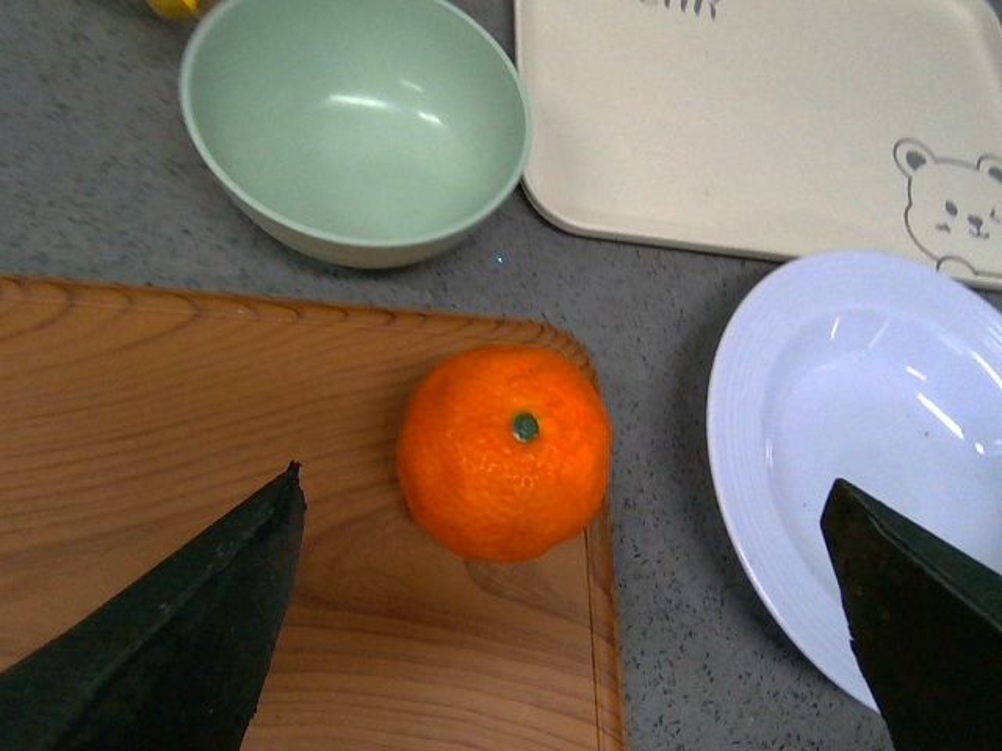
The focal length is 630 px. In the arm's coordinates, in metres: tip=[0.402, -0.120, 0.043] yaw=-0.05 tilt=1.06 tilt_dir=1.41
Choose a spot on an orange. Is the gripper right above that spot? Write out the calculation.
Orange: at (504, 454)
Going straight down, the gripper lands at: (438, 632)
Gap right in the image ≈ 0.007 m
Gap up in the image ≈ 0.038 m
Image right, in the arm's axes = (cos(yaw), sin(yaw)) = (cos(-0.05), sin(-0.05)) = (0.999, -0.050)
Image up, in the arm's axes = (-sin(yaw), cos(yaw)) = (0.050, 0.999)
Move = gap right × image right + gap up × image up = 0.007 × (0.999, -0.050) + 0.038 × (0.050, 0.999) = (0.009, 0.038) m
Target = tip + move = (0.402, -0.120) + (0.009, 0.038) = (0.411, -0.082) m
Distance to move = √(0.009² + 0.038²) = 0.039 m
Lined up (within 0.02 m)? 0.039 ≥ 0.02, so no
